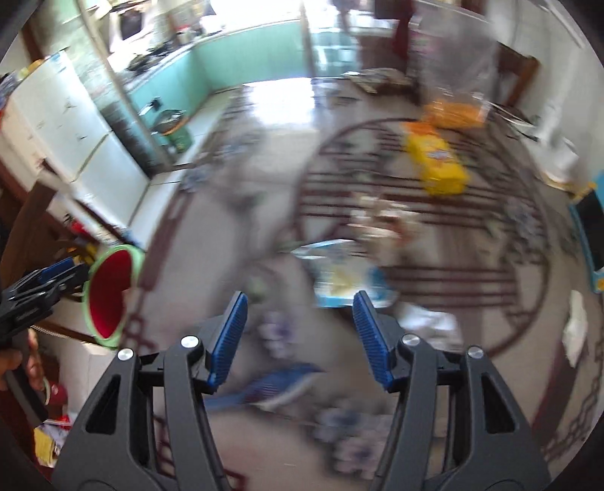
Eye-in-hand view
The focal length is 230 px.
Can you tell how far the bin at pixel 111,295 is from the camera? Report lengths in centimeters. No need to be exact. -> It's about 47 cm away.
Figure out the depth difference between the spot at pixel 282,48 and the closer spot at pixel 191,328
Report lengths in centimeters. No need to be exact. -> Depth difference is 156 cm.
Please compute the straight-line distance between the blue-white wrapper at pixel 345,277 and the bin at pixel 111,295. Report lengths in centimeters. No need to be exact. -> I'd say 63 cm.
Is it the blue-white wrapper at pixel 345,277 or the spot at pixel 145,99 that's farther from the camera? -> The spot at pixel 145,99 is deeper.
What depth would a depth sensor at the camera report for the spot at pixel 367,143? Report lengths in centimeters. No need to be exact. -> I'd say 36 cm.
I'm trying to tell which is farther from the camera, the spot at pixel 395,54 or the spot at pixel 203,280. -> The spot at pixel 395,54 is farther.
